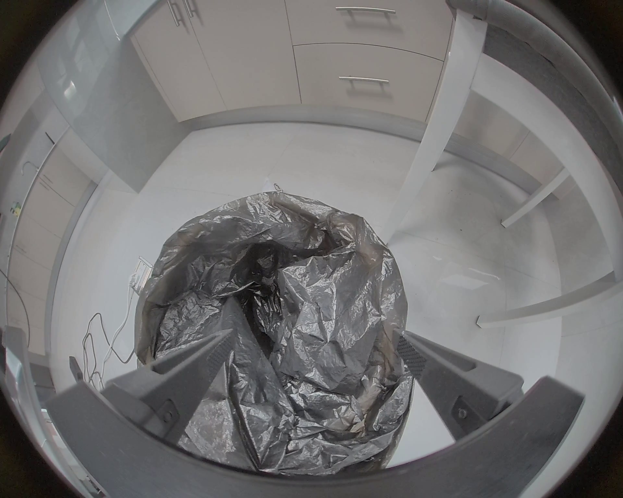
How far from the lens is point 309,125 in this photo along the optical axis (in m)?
0.628

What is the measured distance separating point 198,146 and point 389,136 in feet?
2.994

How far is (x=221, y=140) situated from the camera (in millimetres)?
670

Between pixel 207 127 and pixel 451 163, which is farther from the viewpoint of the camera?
pixel 207 127

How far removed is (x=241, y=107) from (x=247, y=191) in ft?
1.504

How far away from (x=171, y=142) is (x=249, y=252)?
1.120 m

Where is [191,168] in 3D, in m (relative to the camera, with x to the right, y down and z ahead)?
(-0.533, -0.360, 0.610)

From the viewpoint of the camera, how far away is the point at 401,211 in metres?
0.257

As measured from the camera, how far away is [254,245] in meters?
0.156

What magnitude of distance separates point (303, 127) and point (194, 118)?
696 mm

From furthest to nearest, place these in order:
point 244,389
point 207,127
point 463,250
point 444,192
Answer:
point 207,127 > point 444,192 > point 463,250 > point 244,389

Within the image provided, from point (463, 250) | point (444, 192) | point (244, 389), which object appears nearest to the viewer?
point (244, 389)

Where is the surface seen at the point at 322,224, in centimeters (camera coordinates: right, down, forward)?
(1.0, -2.2, 15.3)

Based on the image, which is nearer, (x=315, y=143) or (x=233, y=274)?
(x=233, y=274)

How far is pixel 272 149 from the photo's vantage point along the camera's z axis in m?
0.579

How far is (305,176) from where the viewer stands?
50.2 cm

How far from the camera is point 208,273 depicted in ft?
0.475

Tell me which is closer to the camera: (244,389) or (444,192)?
(244,389)

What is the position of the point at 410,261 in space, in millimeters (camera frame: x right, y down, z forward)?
(239, 29, 371)

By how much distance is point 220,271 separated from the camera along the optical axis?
151mm

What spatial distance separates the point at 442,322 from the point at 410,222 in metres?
0.265

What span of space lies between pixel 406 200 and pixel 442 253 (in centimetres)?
25.3

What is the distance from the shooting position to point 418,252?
37.8 centimetres
